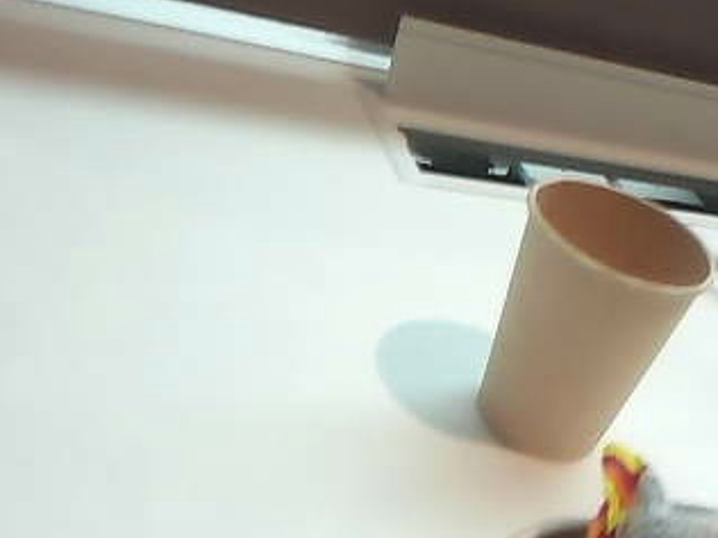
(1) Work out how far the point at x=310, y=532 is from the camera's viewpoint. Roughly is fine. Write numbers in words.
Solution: thirty-four centimetres
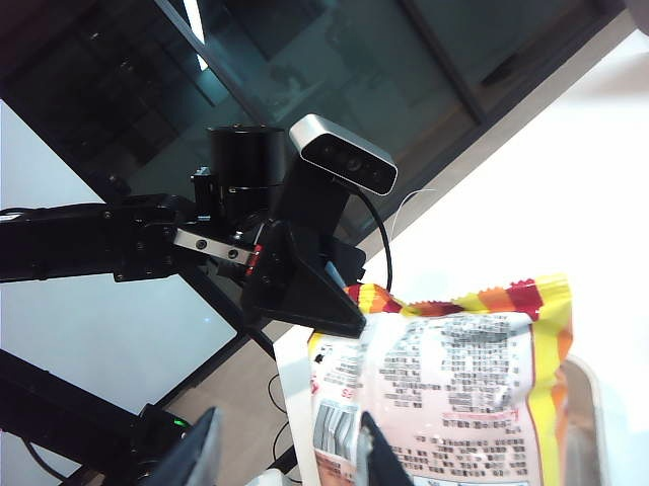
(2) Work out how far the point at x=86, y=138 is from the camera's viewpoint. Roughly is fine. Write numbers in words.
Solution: two hundred fifty-seven centimetres
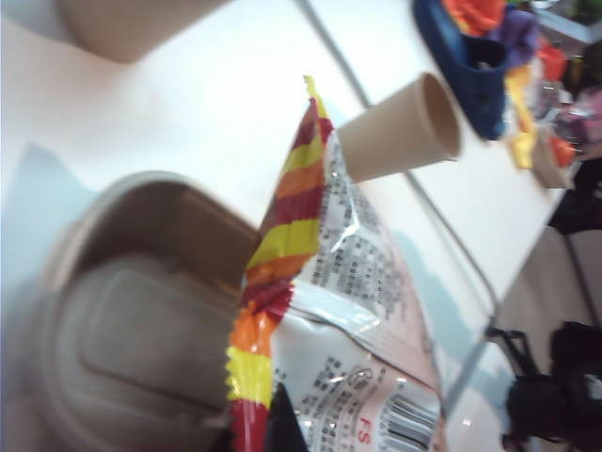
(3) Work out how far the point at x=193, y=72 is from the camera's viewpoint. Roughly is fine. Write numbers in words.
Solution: twenty-eight centimetres
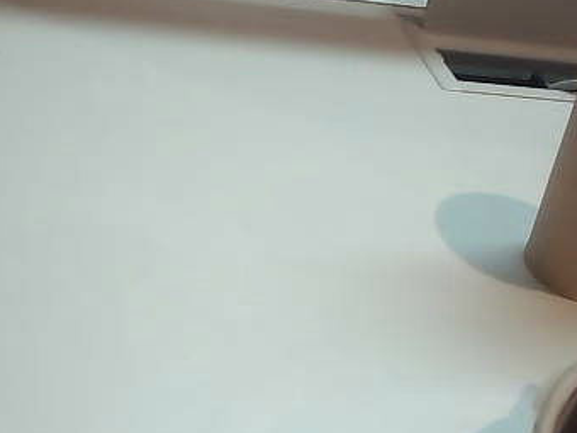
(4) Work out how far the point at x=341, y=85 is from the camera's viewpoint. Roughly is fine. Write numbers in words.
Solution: fifty-one centimetres
